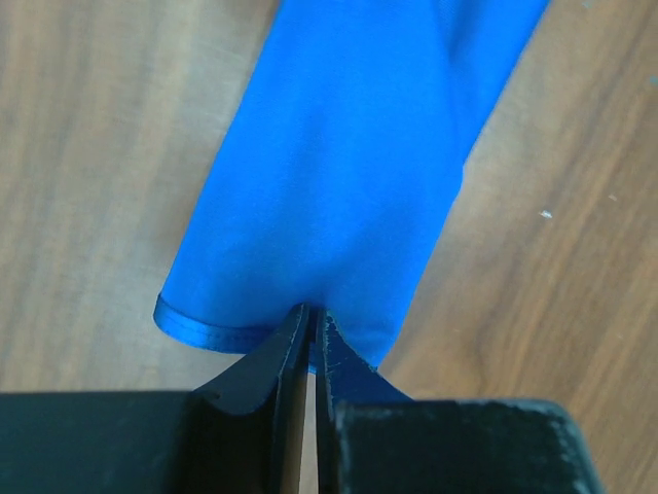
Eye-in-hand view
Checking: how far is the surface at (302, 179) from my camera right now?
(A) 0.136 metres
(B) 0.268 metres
A

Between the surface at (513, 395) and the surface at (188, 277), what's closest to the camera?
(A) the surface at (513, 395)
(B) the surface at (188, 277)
B

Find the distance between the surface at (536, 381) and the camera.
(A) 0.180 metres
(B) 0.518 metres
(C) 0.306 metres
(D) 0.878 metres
A

